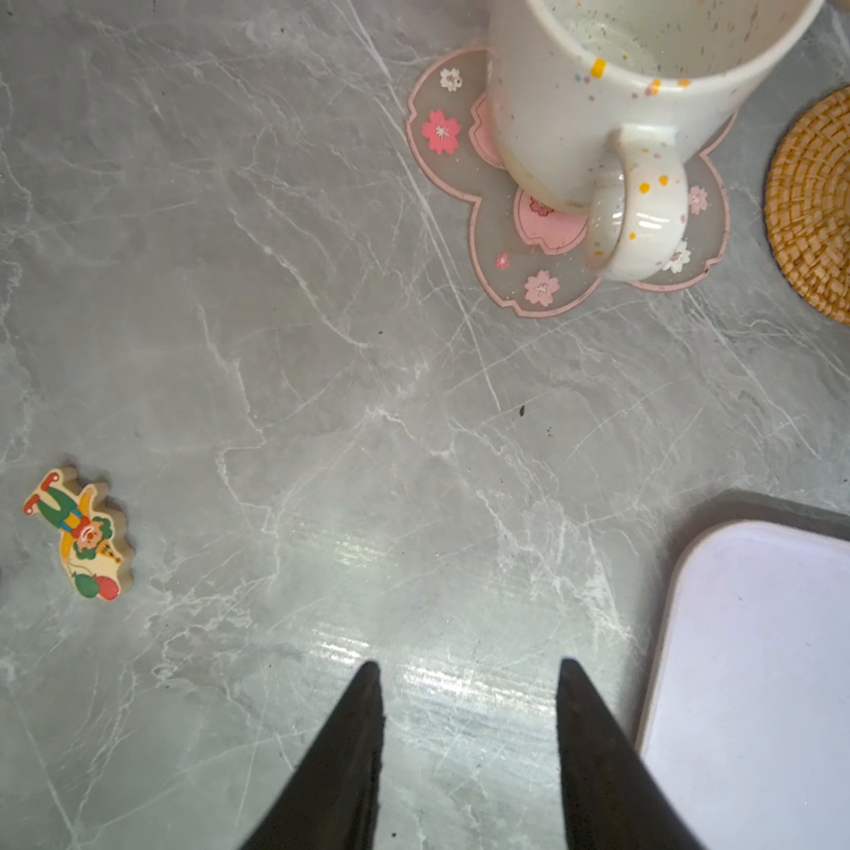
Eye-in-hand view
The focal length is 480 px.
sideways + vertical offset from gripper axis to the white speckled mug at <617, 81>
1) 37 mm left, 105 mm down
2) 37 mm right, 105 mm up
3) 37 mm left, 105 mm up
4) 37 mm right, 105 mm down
2)

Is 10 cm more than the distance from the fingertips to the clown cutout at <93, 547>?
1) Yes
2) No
2)

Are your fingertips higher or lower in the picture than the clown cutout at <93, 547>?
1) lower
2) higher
1)

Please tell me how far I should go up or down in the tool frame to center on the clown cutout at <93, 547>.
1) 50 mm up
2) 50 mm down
2)

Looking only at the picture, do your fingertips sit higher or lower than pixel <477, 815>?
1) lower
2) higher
2)

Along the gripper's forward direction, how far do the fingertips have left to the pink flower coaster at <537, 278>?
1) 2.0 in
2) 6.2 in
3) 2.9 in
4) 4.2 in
2)

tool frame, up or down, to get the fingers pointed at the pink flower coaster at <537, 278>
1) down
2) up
2)

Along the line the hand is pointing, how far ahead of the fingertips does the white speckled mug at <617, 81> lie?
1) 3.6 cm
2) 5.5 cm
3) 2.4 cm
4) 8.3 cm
4)

